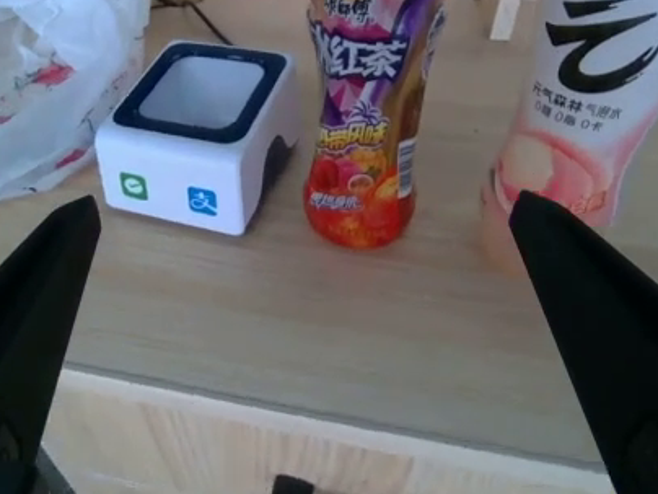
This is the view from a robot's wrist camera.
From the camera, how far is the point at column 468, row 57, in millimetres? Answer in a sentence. From where the picture was taken, the point at column 468, row 57 is about 481 mm away.
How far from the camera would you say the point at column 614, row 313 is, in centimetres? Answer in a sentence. In camera coordinates, the point at column 614, row 313 has a depth of 9.4 cm.
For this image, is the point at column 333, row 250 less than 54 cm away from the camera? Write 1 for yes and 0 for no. 1
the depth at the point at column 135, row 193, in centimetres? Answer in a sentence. From where the picture was taken, the point at column 135, row 193 is about 32.0 cm away.
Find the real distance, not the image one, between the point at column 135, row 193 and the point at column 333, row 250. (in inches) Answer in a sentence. Measured point to point, the point at column 135, row 193 and the point at column 333, row 250 are 4.9 in apart.
